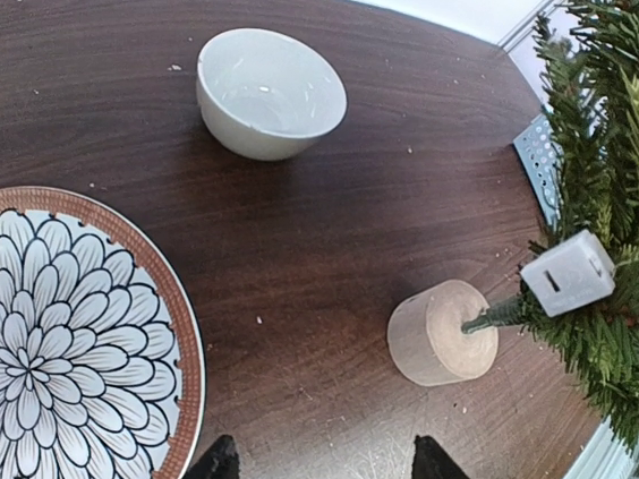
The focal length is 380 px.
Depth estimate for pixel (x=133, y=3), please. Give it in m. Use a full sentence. From the viewpoint of this photo, pixel (x=133, y=3) is 0.321 m away.
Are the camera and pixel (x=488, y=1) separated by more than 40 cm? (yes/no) Yes.
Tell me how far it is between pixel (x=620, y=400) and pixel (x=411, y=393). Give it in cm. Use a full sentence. Taking depth into account, pixel (x=620, y=400) and pixel (x=411, y=393) are 17.7 cm apart.
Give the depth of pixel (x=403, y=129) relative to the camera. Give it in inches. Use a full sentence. The depth of pixel (x=403, y=129) is 16.0 in.
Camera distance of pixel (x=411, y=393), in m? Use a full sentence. The distance between the lens and pixel (x=411, y=393) is 0.276 m.
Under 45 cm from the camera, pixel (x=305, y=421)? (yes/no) Yes.
